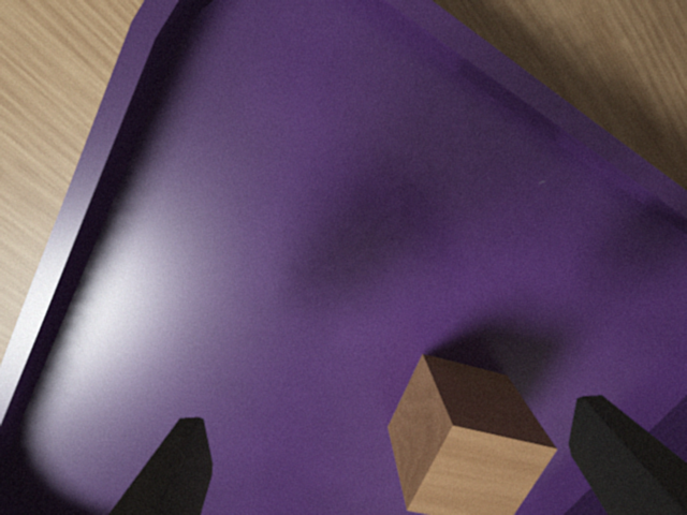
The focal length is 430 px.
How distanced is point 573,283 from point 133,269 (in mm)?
139

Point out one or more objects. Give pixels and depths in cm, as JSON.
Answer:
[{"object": "tray", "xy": [333, 262], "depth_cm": 13.2}, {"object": "cube", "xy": [466, 441], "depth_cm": 11.8}]

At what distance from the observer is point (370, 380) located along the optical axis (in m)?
0.149

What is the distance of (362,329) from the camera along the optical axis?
0.464 feet

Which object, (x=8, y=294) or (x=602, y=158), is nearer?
(x=602, y=158)

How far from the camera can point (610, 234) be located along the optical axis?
0.443ft

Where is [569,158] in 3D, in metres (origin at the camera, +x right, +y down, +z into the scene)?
(0.066, -0.029, 0.125)

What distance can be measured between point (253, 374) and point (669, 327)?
5.76 inches

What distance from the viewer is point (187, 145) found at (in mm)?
115

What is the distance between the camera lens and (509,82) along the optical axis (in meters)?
0.099

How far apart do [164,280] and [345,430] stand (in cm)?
8.4

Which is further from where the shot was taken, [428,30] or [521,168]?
[521,168]

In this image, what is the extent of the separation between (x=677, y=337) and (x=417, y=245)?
0.104 m

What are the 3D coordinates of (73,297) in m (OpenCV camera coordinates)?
(-0.082, 0.012, 0.129)

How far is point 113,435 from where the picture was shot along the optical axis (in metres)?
0.150

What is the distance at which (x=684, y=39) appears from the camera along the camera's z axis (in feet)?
0.386

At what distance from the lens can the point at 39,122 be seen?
113 millimetres

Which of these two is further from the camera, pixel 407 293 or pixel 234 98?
pixel 407 293
